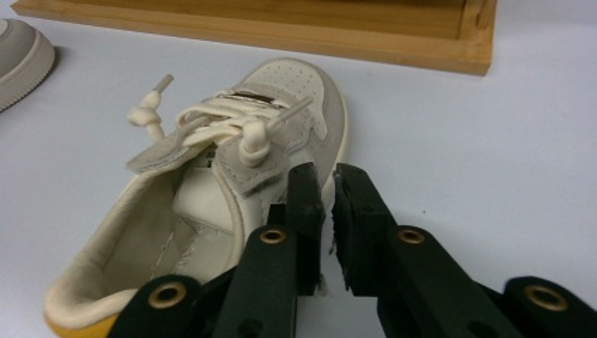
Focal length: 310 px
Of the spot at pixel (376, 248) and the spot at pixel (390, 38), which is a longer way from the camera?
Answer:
The spot at pixel (390, 38)
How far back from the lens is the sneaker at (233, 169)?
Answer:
9.0 cm
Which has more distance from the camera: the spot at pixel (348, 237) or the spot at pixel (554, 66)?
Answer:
The spot at pixel (554, 66)
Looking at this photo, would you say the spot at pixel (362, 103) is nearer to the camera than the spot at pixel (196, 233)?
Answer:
No
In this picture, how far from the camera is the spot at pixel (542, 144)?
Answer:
15.5 cm
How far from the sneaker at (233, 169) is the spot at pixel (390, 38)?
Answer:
16.6 cm
